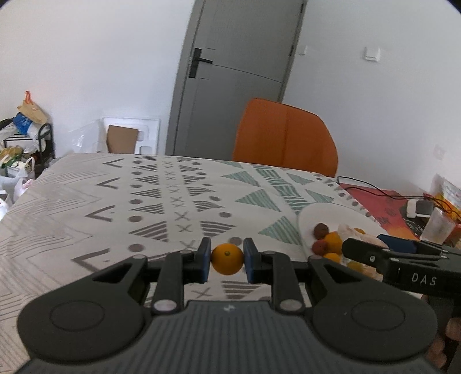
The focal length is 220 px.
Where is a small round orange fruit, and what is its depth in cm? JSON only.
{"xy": [226, 256], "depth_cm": 12.5}
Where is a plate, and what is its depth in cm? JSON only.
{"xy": [332, 215], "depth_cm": 34.4}
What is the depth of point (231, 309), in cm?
5.7
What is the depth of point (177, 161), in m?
0.458
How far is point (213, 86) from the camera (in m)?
1.497
